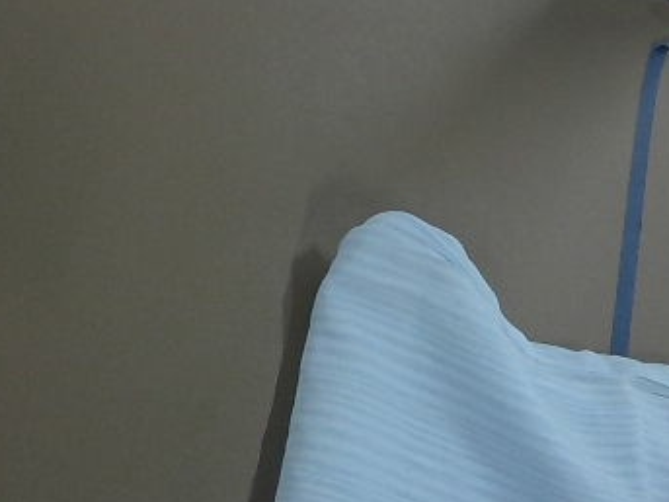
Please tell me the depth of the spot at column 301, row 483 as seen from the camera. 315 mm
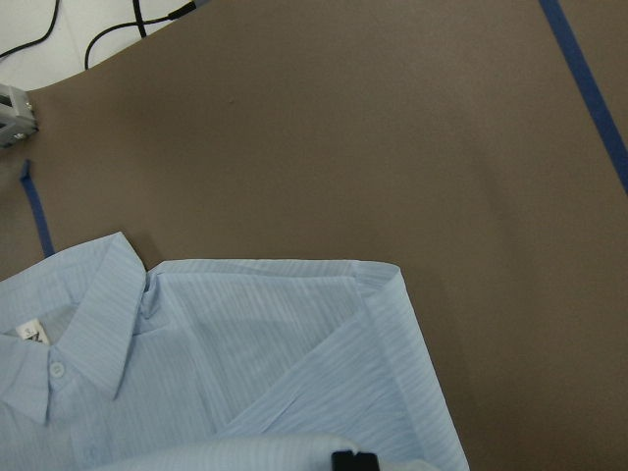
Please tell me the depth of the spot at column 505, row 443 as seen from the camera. 276 mm
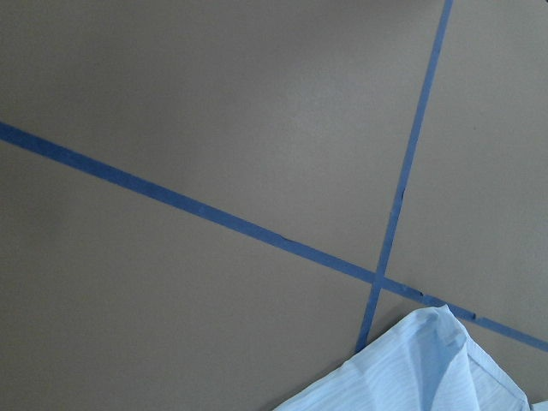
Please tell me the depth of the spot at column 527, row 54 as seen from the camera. 457 mm
